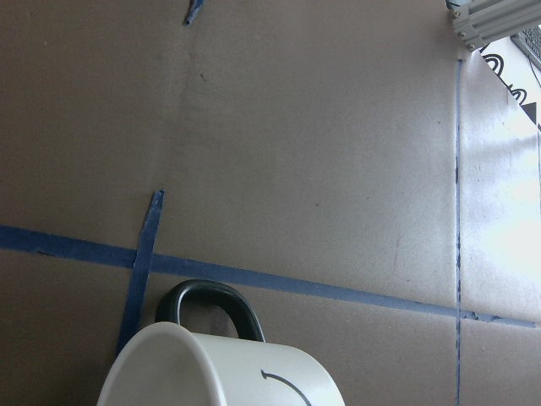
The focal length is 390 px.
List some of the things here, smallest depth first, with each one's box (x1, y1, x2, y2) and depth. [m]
blue tape: [0, 225, 136, 268], 0.171 m
white mug: [98, 280, 344, 406], 0.182 m
blue tape: [117, 190, 165, 354], 0.210 m
blue tape: [152, 255, 536, 328], 0.217 m

